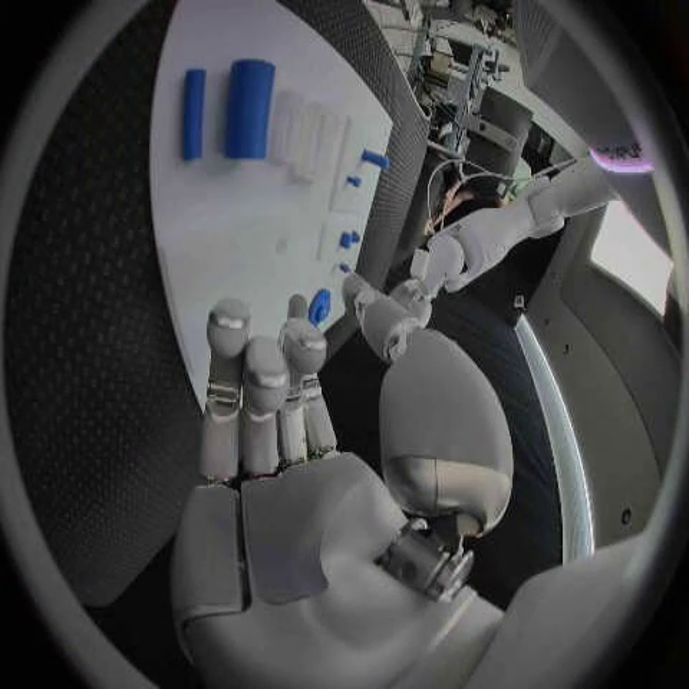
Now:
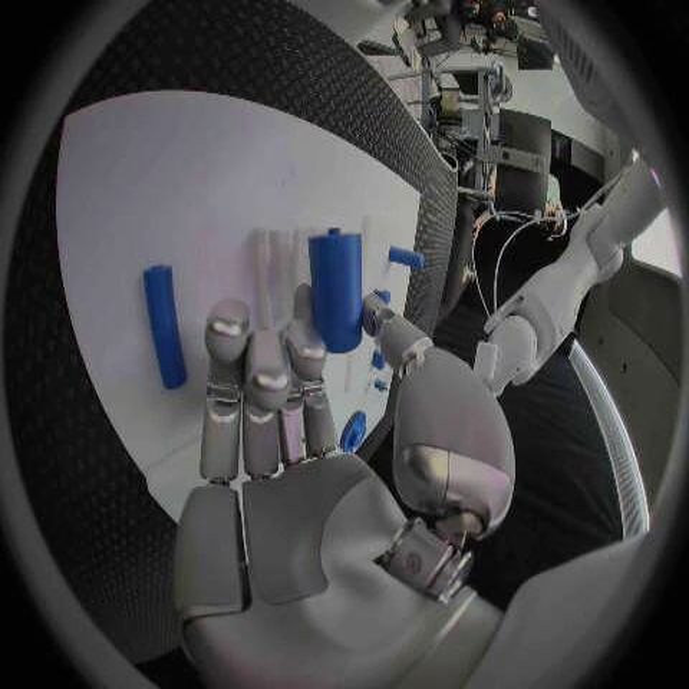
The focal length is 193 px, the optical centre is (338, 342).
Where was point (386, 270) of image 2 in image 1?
[359, 165]
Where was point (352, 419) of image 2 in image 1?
[318, 294]
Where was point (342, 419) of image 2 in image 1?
[310, 293]
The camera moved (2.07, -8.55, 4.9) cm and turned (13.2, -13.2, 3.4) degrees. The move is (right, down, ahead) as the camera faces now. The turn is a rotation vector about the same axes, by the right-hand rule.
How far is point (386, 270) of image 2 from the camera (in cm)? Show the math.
In image 1: (359, 165)
Lens distortion: too large to triangulate
Depth ~ 23.3 cm
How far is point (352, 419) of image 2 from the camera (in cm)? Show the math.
In image 1: (318, 294)
Lens distortion: too large to triangulate
Depth ~ 28.3 cm
